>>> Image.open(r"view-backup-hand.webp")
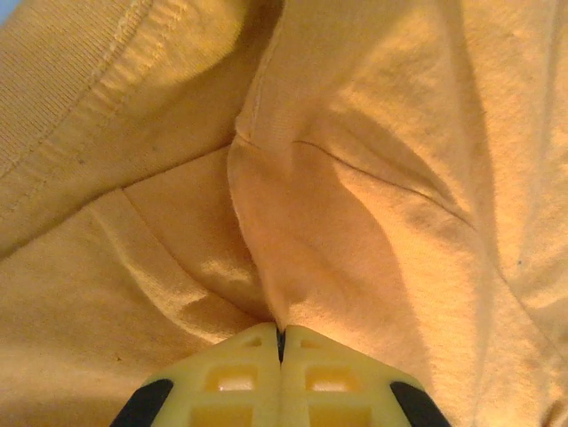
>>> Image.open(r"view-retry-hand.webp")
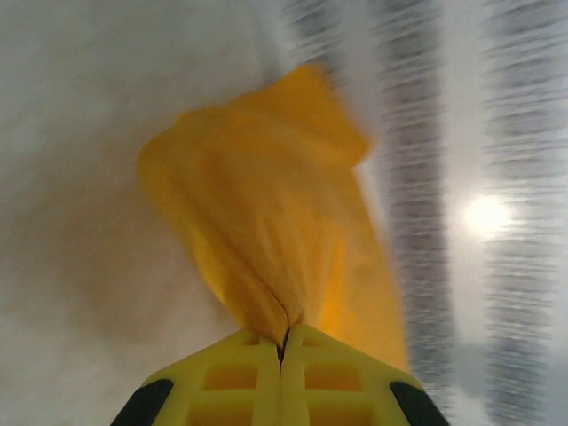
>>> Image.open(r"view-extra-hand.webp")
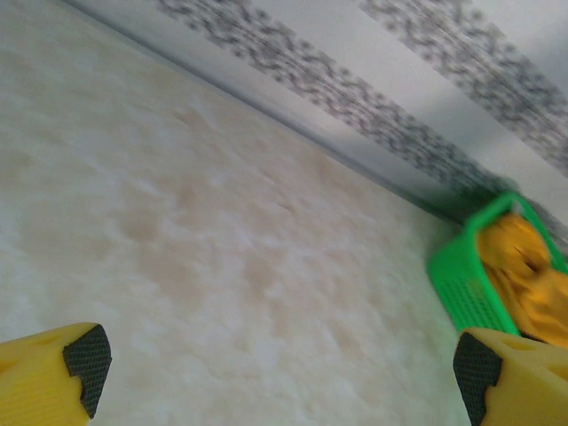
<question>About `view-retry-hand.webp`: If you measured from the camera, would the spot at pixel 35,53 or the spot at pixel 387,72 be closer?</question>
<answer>The spot at pixel 35,53.</answer>
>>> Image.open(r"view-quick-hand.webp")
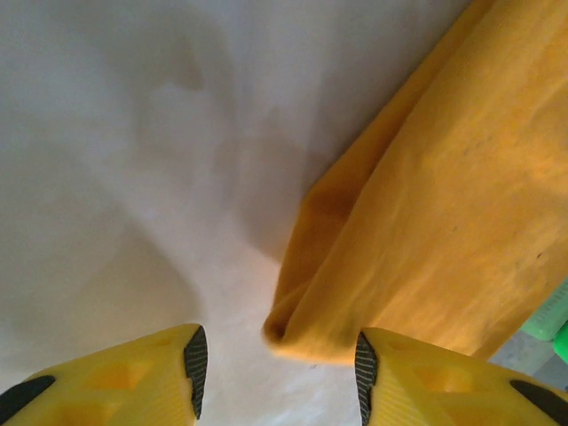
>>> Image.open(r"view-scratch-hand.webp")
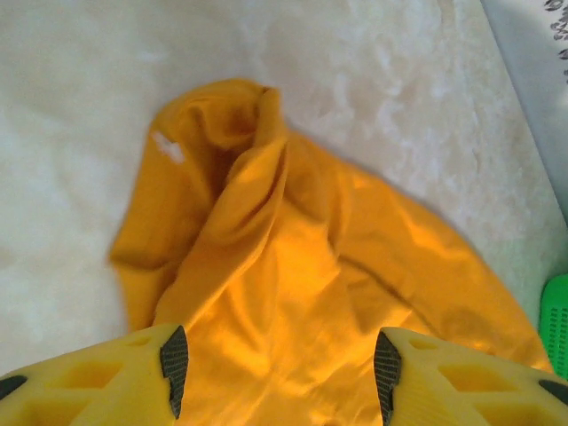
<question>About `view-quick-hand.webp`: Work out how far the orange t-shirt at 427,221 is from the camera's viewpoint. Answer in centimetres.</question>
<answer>Roughly 11.7 cm.</answer>
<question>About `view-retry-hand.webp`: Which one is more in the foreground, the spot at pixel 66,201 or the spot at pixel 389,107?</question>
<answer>The spot at pixel 66,201.</answer>
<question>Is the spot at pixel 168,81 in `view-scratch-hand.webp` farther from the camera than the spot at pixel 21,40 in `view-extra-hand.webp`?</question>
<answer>No.</answer>
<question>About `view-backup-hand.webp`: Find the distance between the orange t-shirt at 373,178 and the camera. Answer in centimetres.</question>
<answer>Roughly 9.8 cm.</answer>
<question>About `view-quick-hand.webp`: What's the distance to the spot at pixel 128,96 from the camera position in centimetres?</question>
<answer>Roughly 6.1 cm.</answer>
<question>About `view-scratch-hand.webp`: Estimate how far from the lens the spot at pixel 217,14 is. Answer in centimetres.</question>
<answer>Roughly 20.4 cm.</answer>
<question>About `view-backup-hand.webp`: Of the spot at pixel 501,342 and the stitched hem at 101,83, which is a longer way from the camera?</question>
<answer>The spot at pixel 501,342.</answer>
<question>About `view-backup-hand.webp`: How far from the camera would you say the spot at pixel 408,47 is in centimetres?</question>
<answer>Roughly 8.9 cm.</answer>
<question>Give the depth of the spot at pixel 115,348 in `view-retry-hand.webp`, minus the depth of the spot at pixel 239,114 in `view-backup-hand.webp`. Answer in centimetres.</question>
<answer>25.7 cm.</answer>
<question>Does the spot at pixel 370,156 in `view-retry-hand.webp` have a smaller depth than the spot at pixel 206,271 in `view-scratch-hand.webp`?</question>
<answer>No.</answer>
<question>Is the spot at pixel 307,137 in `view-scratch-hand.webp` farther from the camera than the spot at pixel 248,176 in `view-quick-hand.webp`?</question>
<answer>Yes.</answer>
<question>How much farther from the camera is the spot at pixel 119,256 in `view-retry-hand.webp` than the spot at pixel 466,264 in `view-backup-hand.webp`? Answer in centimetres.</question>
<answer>23.1 cm.</answer>
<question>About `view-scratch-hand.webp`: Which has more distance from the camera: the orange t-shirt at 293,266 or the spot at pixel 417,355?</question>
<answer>The orange t-shirt at 293,266.</answer>
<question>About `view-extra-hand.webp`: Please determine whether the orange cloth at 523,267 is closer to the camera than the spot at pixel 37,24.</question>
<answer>No.</answer>
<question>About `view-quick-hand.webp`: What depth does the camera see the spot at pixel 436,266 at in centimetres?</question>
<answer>Roughly 13.4 cm.</answer>
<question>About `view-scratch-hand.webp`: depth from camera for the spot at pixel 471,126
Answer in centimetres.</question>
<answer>Roughly 36.1 cm.</answer>
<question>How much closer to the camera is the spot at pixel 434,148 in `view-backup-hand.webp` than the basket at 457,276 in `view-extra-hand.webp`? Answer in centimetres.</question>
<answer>38.3 cm.</answer>
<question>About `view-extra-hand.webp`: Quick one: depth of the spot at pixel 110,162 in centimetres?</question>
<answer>Roughly 33.3 cm.</answer>
